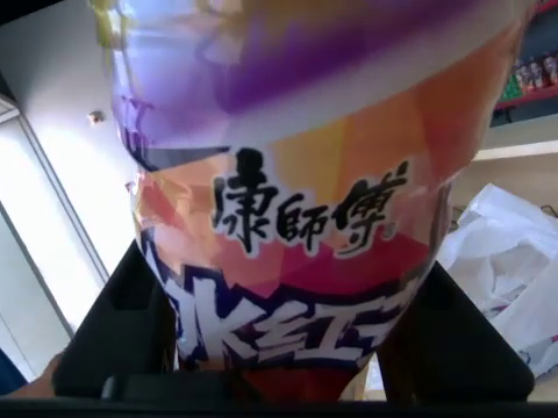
The distance between the lens and point (80,353) is 3 inches.
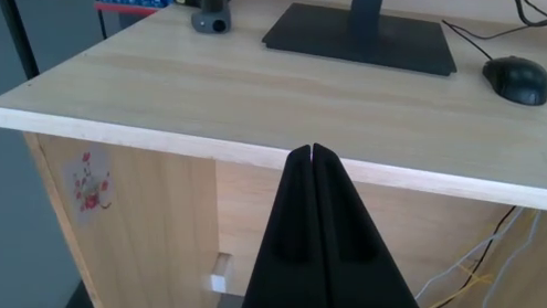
The distance between the lens and point (518,99) is 17 inches.
